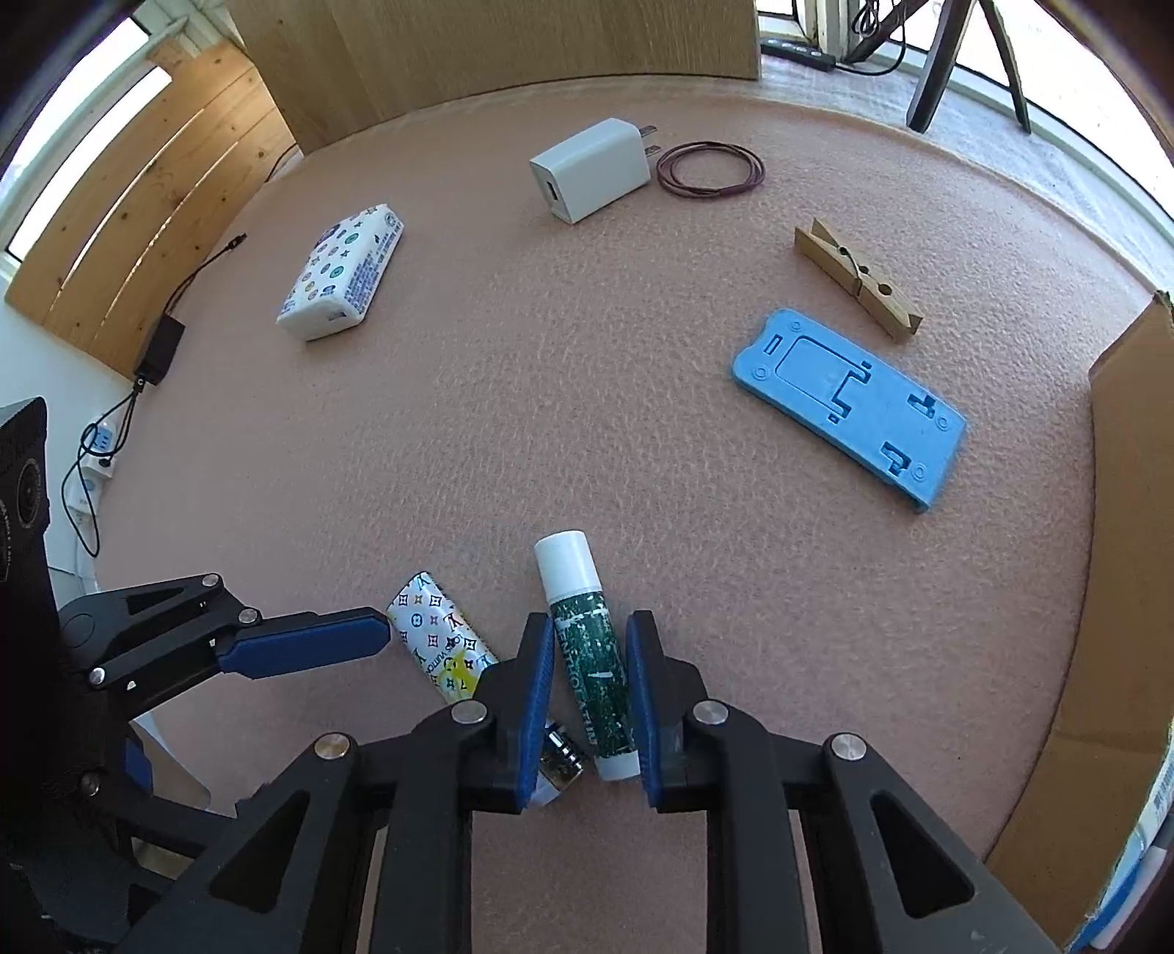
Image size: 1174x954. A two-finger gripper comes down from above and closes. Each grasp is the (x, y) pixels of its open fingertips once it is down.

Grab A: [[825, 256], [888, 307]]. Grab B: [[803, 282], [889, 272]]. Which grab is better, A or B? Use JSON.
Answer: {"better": "B", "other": "too_narrow"}

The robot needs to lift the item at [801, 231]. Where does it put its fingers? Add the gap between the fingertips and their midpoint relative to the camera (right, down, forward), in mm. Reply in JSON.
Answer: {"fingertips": [[825, 297], [882, 267]], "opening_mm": 35, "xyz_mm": [101, -86, 134]}

